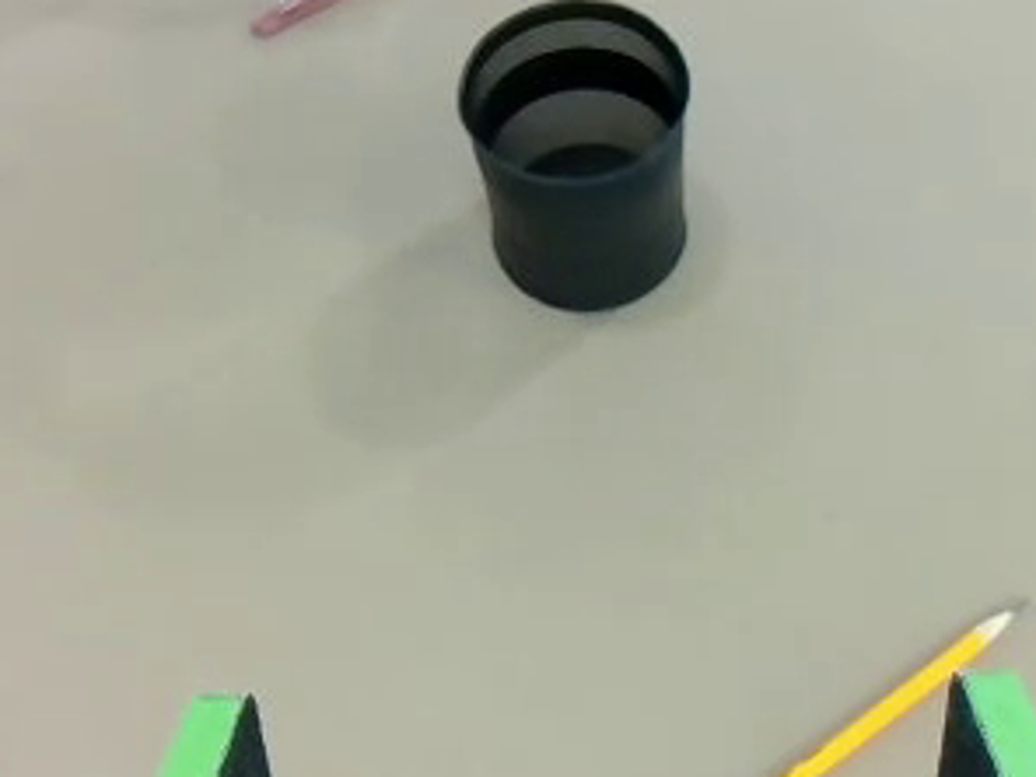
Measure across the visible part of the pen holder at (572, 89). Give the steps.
Actual size ~ 12.3 cm
Edges: (574, 1), (574, 309)
Apparent size = 309 - 1 = 308 px
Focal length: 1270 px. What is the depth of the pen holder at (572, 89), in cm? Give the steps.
Depth = focal length * actual size / apparent size = 1270 * 12.3 / 308 = 50.7 cm
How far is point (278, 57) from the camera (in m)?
0.587
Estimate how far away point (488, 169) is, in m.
0.451
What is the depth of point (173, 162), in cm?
56.5
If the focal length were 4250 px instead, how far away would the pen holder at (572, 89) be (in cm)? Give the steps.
Depth = focal length * actual size / apparent size = 4250 * 12.3 / 308 = 169.7 cm
